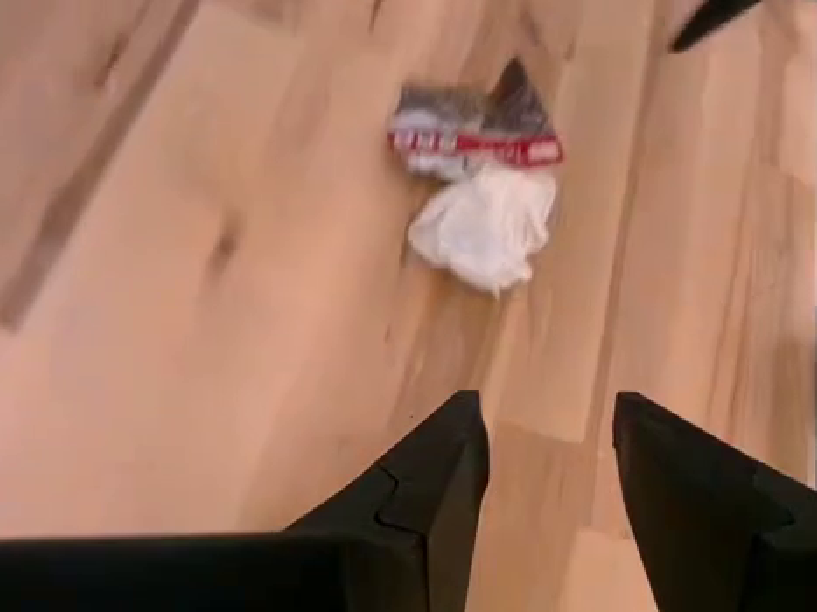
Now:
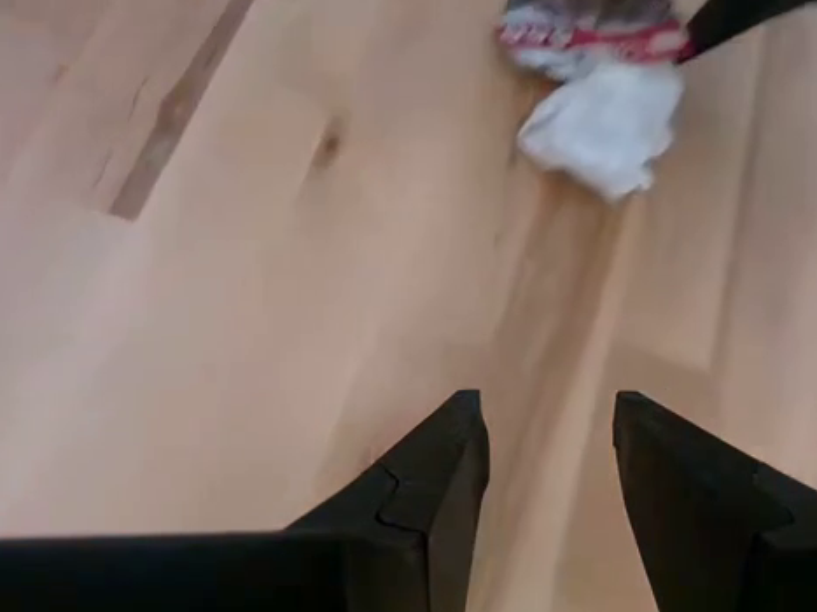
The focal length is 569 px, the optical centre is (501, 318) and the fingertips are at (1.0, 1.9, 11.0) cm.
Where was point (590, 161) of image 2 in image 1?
[475, 259]
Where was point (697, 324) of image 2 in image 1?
[575, 400]
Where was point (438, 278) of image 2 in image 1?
[332, 374]
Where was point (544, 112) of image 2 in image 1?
[433, 212]
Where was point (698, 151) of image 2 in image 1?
[573, 241]
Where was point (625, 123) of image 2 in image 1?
[506, 223]
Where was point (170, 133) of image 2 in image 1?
[56, 236]
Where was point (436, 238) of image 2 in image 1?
[330, 335]
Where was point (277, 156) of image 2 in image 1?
[171, 259]
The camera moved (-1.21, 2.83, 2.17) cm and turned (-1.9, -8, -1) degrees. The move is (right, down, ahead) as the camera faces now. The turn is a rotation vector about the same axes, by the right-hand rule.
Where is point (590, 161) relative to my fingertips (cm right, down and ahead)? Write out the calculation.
Same point in image 1: (475, 259)
Lens distortion: small
With the camera's turn undone = (475, 259) rotated by (1.9, 8, 1) degrees = (556, 240)
Shift in y = 240 - 161 = 79 px
Pixels from centre = 240 - 318 = -78 px
Depth = (focal length × move down - pixels from centre × move ahead) / shift = (569 × 2.83 - (-78) × 2.17) / 79 = (1610.27 - (-169.26)) / 79 = 1779.53 / 79 = 22.5 cm
Right of the camera = (x - centre x) × depth / focal length = (590 - 501) × 22.5 / 569 = 3.5 cm
Down from the camera = (y - centre y) × depth / focal length = (161 - 318) × 22.5 / 569 = -6.2 cm
From the fingertips = (right, down, depth) - fingertips = (3.5, -6.2, 22.5) - (1.0, 1.9, 11.0) = (2.5, -8.1, 11.5) cm
Would the fingertips close on that exact spot? no
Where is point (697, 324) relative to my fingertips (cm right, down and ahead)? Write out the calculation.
Same point in image 1: (575, 400)
Lens distortion: small
With the camera's turn undone = (575, 400) rotated by (1.9, 8, 1) degrees = (656, 385)
Shift in y = 385 - 324 = 61 px
Pixels from centre = 385 - 318 = 67 px
Depth = (focal length × move down - pixels from centre × move ahead) / shift = (569 × 2.83 - 67 × 2.17) / 61 = (1610.27 - 145.39) / 61 = 1464.88 / 61 = 24.0 cm
Right of the camera = (x - centre x) × depth / focal length = (697 - 501) × 24.0 / 569 = 8.3 cm
Down from the camera = (y - centre y) × depth / focal length = (324 - 318) × 24.0 / 569 = 0.3 cm
From the fingertips = (right, down, depth) - fingertips = (8.3, 0.3, 24.0) - (1.0, 1.9, 11.0) = (7.3, -1.6, 13.0) cm
Would the fingertips close on that exact spot? no
